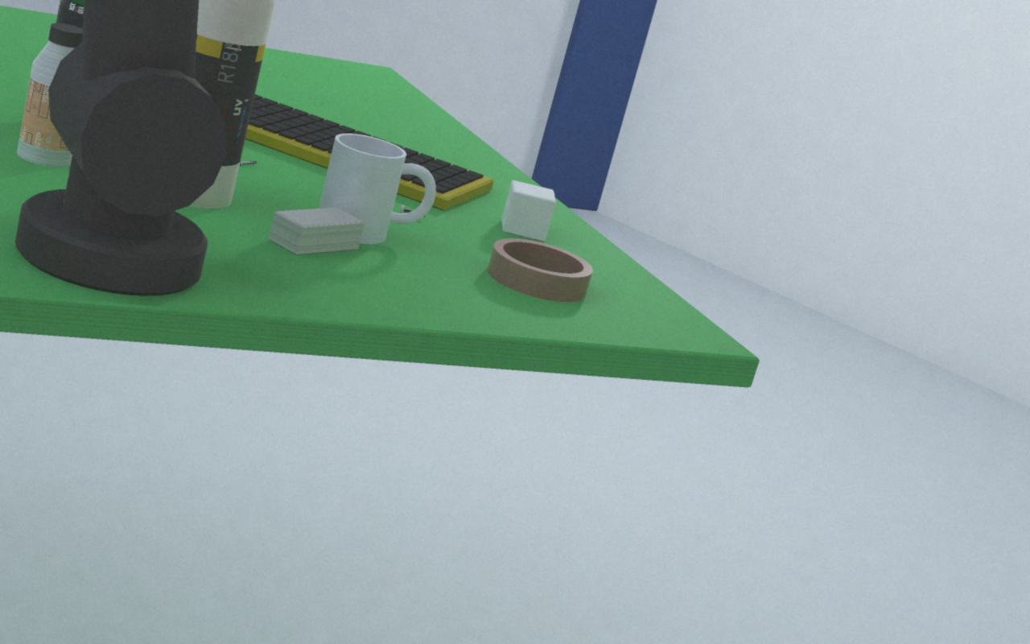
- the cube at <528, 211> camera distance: 6 feet
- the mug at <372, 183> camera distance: 5 feet
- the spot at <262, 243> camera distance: 5 feet
